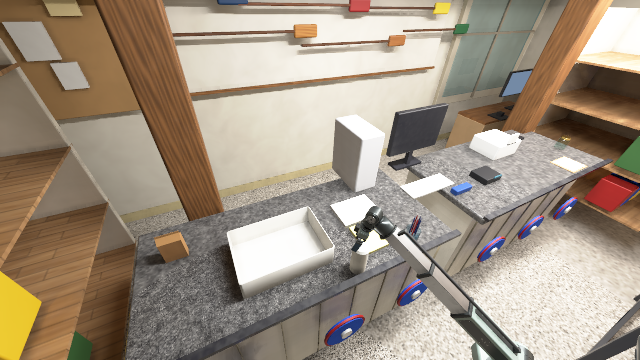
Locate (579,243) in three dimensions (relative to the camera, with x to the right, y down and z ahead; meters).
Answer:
(3.098, 0.758, 2.922)

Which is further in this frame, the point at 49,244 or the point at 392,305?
the point at 392,305

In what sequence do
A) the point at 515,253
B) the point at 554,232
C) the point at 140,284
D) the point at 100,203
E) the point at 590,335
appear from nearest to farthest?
1. the point at 140,284
2. the point at 100,203
3. the point at 590,335
4. the point at 515,253
5. the point at 554,232

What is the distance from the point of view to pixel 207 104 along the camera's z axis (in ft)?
8.770

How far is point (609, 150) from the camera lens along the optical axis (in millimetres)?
2904

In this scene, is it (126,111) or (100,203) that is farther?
(126,111)

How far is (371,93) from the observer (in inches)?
140.49

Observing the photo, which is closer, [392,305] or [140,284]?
[140,284]

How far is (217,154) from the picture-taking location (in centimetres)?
304.3

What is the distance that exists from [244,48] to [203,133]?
3.429 ft

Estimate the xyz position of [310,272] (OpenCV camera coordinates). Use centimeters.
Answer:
(-5.3, 51.8, 137.0)

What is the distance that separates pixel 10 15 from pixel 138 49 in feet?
5.202

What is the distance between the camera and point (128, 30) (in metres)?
1.055

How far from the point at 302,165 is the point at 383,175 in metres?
1.826

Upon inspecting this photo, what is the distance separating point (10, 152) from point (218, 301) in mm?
1609

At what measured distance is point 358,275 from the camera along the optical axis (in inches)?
52.61

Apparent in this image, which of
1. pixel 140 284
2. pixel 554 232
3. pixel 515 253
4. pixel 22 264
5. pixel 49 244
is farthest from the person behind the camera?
pixel 554 232

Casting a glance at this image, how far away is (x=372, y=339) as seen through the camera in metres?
2.051

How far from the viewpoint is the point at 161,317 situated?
3.816ft

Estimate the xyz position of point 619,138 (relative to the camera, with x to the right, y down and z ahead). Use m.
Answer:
(3.875, -0.537, 3.167)

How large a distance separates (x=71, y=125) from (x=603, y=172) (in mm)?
6267

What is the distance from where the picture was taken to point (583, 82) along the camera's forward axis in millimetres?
3292

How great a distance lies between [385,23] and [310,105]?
4.356 feet
